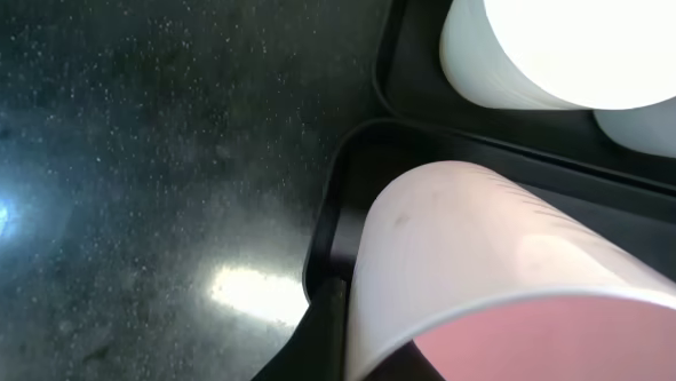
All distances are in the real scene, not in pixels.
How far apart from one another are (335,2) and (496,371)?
0.172 meters

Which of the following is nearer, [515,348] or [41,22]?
[515,348]

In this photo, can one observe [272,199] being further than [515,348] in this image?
Yes

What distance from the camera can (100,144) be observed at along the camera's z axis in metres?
0.190

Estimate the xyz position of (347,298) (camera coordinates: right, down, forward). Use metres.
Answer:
(0.002, 0.026, 0.091)

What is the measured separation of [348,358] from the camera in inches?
2.61

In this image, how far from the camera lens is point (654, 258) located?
19.0 centimetres

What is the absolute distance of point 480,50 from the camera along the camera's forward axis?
0.120 m

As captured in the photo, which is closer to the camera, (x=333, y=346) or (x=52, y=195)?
(x=333, y=346)

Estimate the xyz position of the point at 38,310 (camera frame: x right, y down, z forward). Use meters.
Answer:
(-0.160, 0.064, 0.194)

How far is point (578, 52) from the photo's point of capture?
10.3 cm

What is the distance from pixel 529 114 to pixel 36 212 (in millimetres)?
259

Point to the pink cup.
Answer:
(511, 278)

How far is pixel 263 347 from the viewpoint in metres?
0.195

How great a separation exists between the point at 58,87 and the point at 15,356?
0.146m

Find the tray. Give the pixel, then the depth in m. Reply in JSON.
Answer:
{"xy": [346, 185], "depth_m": 0.188}

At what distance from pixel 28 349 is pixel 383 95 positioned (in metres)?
0.231

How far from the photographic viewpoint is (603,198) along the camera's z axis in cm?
18.6

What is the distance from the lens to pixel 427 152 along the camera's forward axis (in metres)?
0.185
